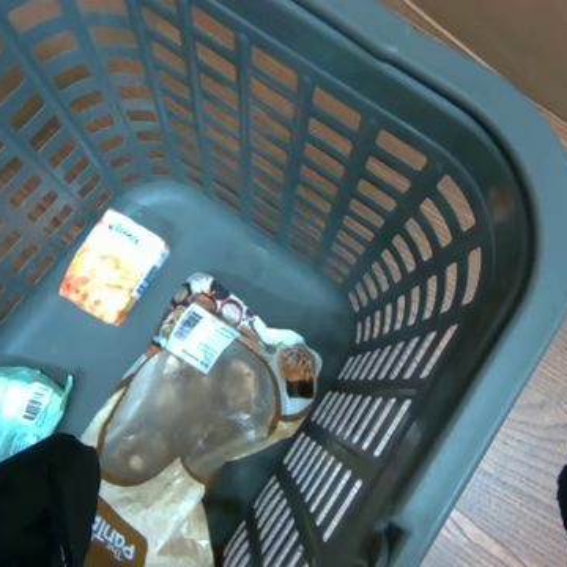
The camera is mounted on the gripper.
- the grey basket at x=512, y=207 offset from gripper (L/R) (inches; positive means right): 2.8
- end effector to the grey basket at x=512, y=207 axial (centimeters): 11.3
